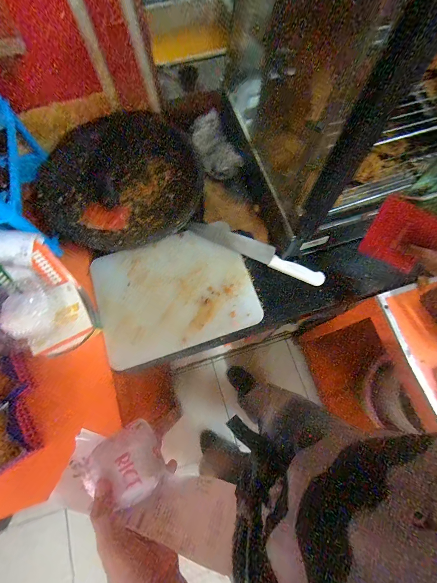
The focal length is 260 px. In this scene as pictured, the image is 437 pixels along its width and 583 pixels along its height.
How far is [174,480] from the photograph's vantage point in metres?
0.312

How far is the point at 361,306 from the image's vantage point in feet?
2.361

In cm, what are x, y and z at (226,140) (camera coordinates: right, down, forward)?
(2.2, -40.7, 71.0)

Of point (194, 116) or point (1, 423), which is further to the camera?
point (194, 116)

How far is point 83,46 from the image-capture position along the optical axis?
591 mm

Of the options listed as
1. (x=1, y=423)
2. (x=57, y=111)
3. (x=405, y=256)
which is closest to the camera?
(x=1, y=423)

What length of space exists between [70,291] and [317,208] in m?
0.581

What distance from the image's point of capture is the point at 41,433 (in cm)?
56.2

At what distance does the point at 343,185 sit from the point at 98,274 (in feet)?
1.961

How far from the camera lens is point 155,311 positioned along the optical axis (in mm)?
620

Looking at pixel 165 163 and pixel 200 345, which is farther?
pixel 165 163

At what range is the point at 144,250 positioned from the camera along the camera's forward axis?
0.647m

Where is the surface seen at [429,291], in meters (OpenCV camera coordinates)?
(0.480, 0.000, 0.601)

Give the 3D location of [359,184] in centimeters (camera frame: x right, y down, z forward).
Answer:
(30.5, -23.2, 57.0)

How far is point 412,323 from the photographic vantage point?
611mm

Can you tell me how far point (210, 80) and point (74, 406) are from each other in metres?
0.881

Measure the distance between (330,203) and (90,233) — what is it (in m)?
0.562

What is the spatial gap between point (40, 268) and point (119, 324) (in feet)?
0.644

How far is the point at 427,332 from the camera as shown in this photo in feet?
1.974

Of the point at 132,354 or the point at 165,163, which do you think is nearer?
the point at 132,354

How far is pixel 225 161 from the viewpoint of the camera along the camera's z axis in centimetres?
72.8

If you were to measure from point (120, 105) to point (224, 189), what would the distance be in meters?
0.335

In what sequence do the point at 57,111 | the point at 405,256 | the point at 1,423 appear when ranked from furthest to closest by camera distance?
the point at 57,111 > the point at 405,256 > the point at 1,423
